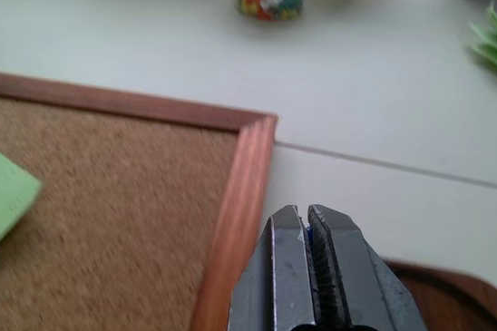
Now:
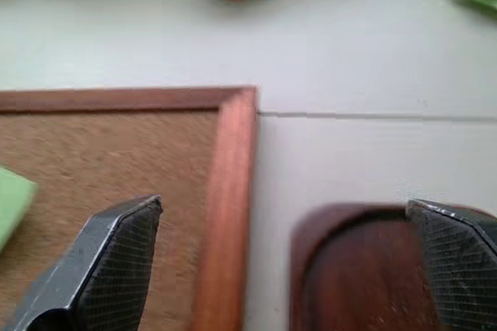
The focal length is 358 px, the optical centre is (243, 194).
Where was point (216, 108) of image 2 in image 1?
[235, 131]
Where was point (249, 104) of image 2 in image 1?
[269, 133]
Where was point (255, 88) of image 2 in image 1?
[276, 117]
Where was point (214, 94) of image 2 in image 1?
[236, 117]
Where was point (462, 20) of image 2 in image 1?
[481, 81]
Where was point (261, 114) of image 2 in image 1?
[277, 144]
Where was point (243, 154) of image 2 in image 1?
[257, 184]
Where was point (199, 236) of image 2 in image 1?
[203, 263]
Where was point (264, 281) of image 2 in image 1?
hidden
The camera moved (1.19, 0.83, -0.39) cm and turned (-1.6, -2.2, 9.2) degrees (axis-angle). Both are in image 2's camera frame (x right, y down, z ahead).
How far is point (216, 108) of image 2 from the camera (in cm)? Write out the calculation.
In image 1: (235, 131)
Lens distortion: small
With the camera's turn undone = (235, 131) rotated by (1.6, 2.2, -9.2) degrees = (238, 122)
Parallax in x = 238 - 216 = 22 px
Pixels from centre = 238 - 243 = -5 px
Depth = (focal length * move right - pixels from centre * move ahead) / parallax = (358 * 1.19 - (-5) * (-0.39)) / 22 = (426.02 - 1.95) / 22 = 424.07 / 22 = 19.3 cm
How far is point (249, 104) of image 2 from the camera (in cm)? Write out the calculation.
In image 1: (269, 133)
Lens distortion: small
With the camera's turn undone = (269, 133) rotated by (1.6, 2.2, -9.2) degrees = (272, 118)
Parallax in x = 272 - 249 = 23 px
Pixels from centre = 272 - 243 = 29 px
Depth = (focal length * move right - pixels from centre * move ahead) / parallax = (358 * 1.19 - 29 * (-0.39)) / 23 = (426.02 - (-11.31)) / 23 = 437.33 / 23 = 19.0 cm
